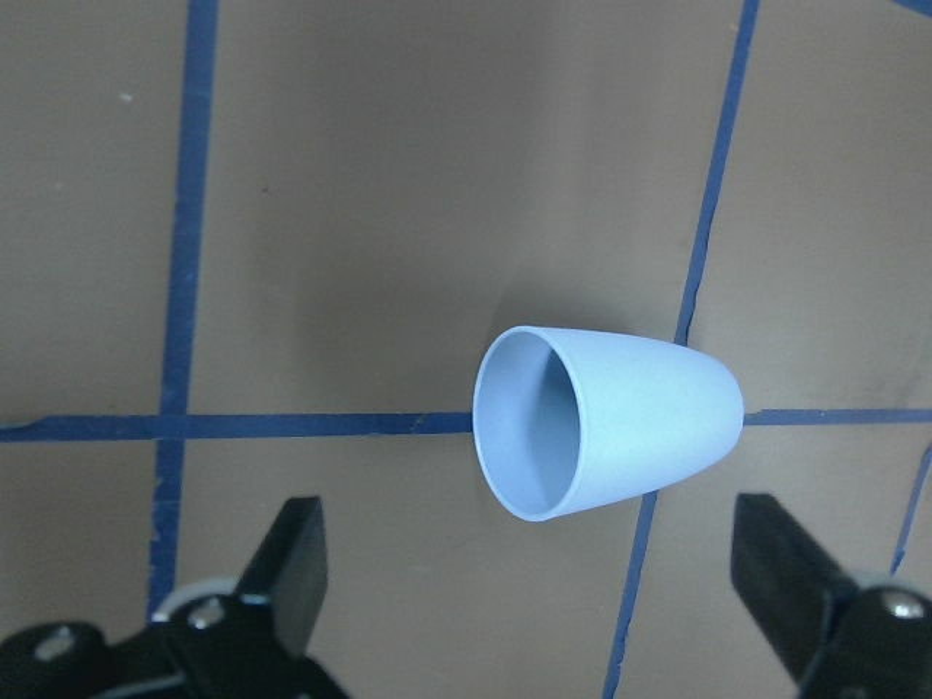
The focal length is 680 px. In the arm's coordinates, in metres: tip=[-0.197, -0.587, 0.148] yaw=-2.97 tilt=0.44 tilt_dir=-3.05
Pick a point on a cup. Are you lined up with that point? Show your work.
Cup: pixel (590, 418)
Where the gripper would land: (367, 366)
Offset right in the image ≈ 0.062 m
Offset up in the image ≈ -0.009 m
Image right, in the arm's axes = (cos(yaw), sin(yaw)) = (cos(-2.97), sin(-2.97)) = (-0.985, -0.171)
Image up, in the arm's axes = (-sin(yaw), cos(yaw)) = (0.171, -0.985)
Move = offset right × image right + offset up × image up = 0.062 × (-0.985, -0.171) + (-0.009) × (0.171, -0.985) = (-0.063, -0.002) m
New position = tip + move = (-0.197, -0.587) + (-0.063, -0.002) = (-0.260, -0.589) m
Length of the move = √((-0.063)² + (-0.002)²) = 0.063 m
Lined up (within 0.02 m)? 0.063 ≥ 0.02, so no
